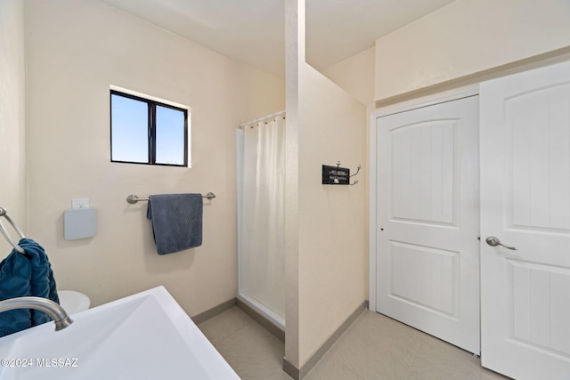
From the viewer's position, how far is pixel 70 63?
4.51ft

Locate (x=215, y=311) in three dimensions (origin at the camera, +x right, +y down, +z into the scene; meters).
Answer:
(-0.69, 1.21, 2.05)

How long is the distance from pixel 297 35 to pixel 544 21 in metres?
1.56

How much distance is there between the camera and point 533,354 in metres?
1.32

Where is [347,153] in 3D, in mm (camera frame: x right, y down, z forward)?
(566, -329, 1868)

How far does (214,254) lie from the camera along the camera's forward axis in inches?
82.1

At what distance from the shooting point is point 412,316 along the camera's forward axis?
186 cm

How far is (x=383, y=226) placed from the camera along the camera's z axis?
2057 mm

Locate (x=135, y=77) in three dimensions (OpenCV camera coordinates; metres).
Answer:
(-1.17, -0.88, 1.62)

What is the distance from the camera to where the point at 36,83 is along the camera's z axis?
1.27 m

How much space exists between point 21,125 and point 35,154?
19 cm

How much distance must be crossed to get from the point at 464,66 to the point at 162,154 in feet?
8.33

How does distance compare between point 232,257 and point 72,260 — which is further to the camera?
point 232,257

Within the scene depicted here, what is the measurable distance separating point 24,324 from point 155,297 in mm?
354

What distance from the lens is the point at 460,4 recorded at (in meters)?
1.56

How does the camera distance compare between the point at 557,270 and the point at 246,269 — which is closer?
the point at 557,270

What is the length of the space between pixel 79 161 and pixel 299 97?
1.54 m

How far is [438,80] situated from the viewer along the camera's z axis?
1.68m

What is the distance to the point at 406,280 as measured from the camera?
75.3 inches

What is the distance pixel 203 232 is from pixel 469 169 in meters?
2.33
